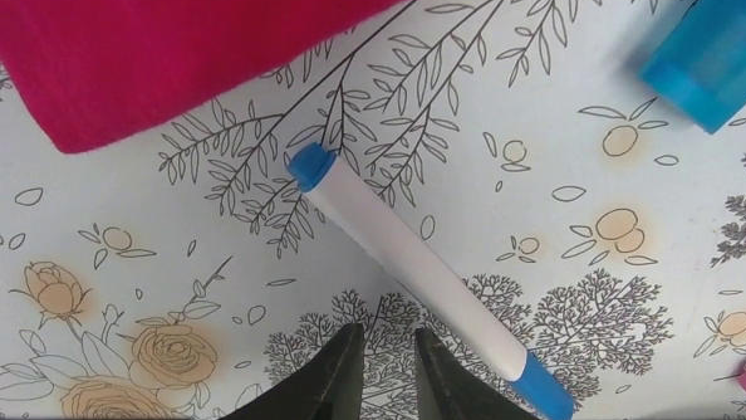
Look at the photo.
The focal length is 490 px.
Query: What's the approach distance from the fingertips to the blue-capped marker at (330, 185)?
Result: 10 millimeters
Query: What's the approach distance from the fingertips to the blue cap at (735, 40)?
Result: 16 millimeters
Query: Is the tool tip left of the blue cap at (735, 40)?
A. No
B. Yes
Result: B
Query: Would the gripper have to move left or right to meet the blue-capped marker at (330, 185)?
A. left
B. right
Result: A
